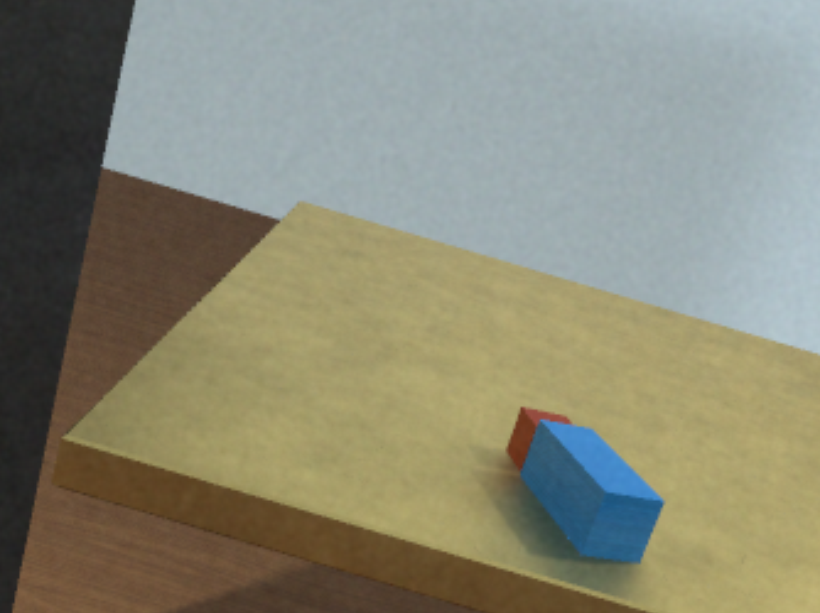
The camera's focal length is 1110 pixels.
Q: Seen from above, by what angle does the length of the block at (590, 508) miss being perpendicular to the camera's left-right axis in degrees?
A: roughly 20°
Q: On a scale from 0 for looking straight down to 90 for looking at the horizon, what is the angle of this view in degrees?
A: roughly 76°
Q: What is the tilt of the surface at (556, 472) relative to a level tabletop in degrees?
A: roughly 90°
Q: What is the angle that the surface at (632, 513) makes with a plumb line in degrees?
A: roughly 0°
